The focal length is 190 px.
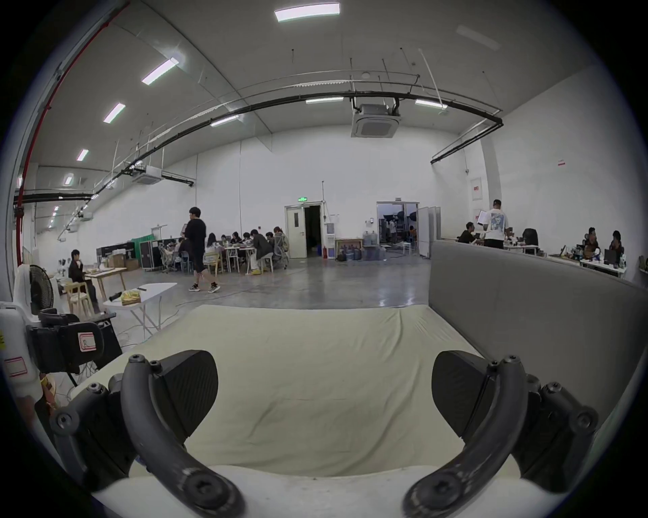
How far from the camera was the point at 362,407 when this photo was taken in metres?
0.53

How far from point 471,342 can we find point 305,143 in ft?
25.67

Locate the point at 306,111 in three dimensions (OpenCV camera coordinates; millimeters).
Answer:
(-598, -5104, 5320)

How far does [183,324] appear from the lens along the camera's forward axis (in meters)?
1.11

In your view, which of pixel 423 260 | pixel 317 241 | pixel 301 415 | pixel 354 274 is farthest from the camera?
pixel 317 241

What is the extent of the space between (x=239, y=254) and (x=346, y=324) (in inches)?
209.63

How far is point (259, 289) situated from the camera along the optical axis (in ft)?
12.08

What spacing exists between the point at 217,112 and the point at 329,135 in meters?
4.22

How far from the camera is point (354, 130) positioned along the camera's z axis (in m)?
3.55

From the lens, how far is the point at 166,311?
7.738 ft

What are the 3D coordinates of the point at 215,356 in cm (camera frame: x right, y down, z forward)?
(-56.8, 51.1, 81.3)

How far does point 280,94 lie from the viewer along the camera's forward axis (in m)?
4.05

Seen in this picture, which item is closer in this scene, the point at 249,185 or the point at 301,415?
the point at 301,415

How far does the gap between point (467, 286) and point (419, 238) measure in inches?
258.61

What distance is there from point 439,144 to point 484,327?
27.720ft

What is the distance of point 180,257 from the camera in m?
4.96

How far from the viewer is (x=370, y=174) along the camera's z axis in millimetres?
6620

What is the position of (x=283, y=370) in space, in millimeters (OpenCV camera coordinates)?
(-182, 501, 755)

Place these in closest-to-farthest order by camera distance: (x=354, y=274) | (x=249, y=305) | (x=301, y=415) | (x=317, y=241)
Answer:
(x=301, y=415)
(x=249, y=305)
(x=354, y=274)
(x=317, y=241)

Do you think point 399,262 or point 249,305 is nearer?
point 249,305

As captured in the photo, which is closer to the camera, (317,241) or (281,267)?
(281,267)

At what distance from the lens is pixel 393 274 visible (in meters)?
4.47

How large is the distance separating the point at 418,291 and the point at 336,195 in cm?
490.0
